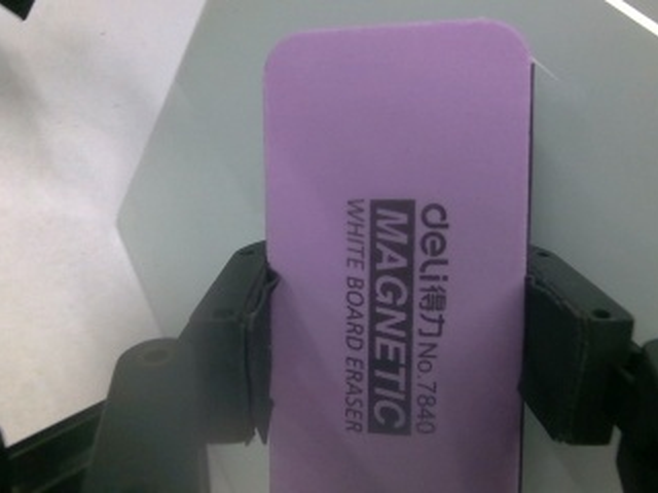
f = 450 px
Prompt: closer to camera: point (159, 27) or the eraser at (397, 255)?
Response: eraser at (397, 255)

Prompt: What distance is point (410, 448) from the camera at (cm)?
Response: 8.6

Prompt: Distance between point (504, 350) and point (410, 448) please
[cm]
Response: 2.6

Prompt: Estimate depth: point (62, 72). [cm]
Response: 31.7

